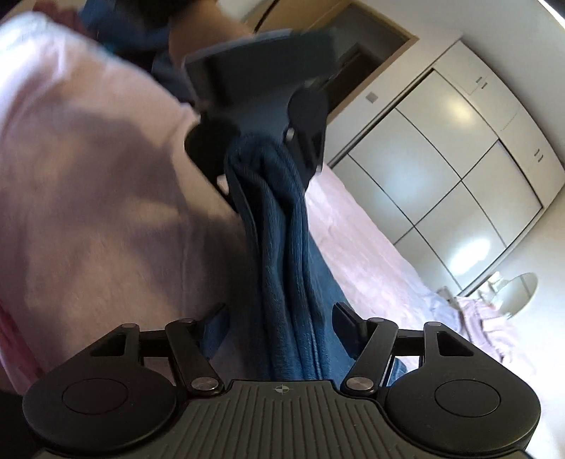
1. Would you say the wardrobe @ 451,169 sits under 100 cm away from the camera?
no
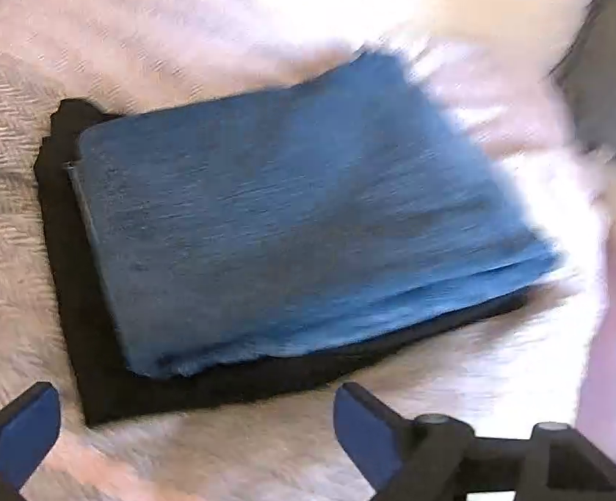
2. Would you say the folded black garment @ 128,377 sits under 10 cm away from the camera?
no
